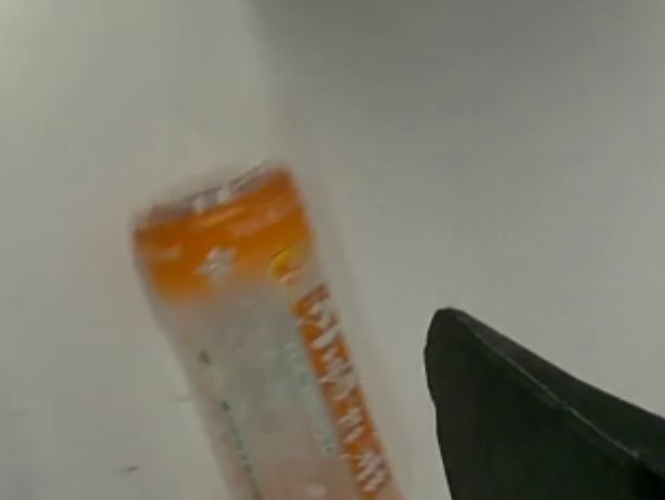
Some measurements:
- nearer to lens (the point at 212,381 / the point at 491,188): The point at 212,381
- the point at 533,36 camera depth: 0.405 meters
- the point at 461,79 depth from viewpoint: 0.393 meters
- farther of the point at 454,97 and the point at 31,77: The point at 454,97
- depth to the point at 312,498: 0.318 meters
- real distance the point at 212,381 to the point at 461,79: 0.179 meters
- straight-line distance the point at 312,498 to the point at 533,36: 0.230 meters
